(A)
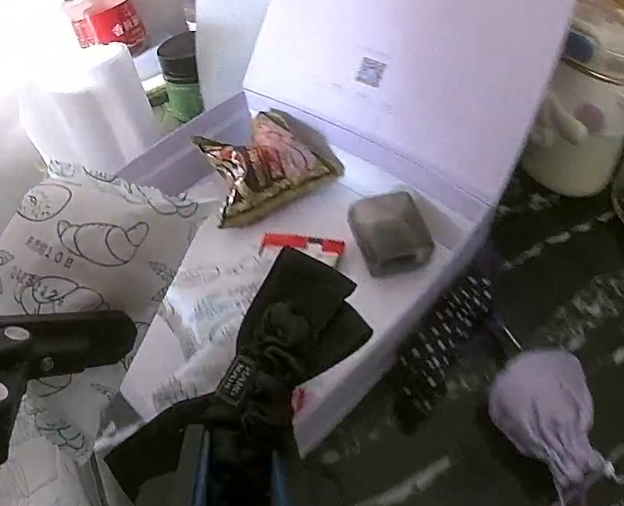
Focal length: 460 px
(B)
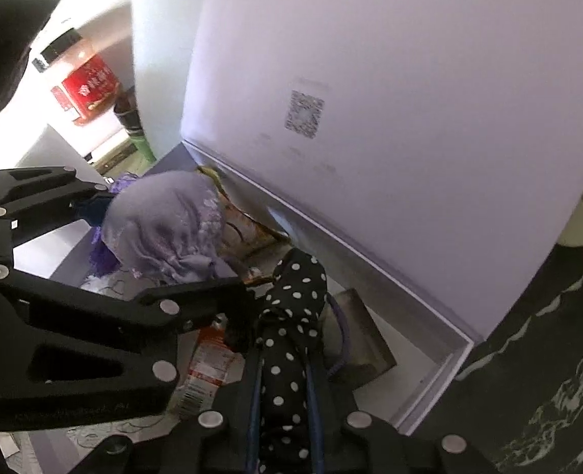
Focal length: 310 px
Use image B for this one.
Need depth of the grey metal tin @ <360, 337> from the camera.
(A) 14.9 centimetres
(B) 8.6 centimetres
(A) 14.9 centimetres

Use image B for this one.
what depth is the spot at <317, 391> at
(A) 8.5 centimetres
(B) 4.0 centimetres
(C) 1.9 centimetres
(A) 8.5 centimetres

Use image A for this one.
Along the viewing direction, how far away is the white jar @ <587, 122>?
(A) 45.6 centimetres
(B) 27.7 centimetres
(B) 27.7 centimetres

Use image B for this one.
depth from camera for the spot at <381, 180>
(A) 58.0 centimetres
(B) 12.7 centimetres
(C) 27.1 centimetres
(B) 12.7 centimetres

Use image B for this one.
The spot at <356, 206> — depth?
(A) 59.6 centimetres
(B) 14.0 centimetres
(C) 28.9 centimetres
(B) 14.0 centimetres

